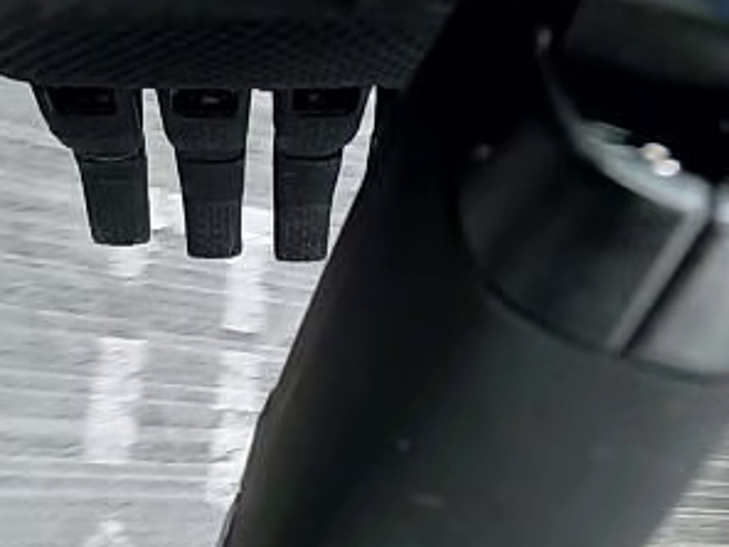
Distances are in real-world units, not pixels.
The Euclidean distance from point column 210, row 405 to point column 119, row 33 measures 24.8 in.
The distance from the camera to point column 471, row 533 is 2.5 in.
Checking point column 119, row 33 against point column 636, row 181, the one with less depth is point column 636, row 181.
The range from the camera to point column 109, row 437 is 24.0 in.
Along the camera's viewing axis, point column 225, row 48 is 2.9 in out.
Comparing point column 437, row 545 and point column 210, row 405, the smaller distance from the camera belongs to point column 437, row 545.
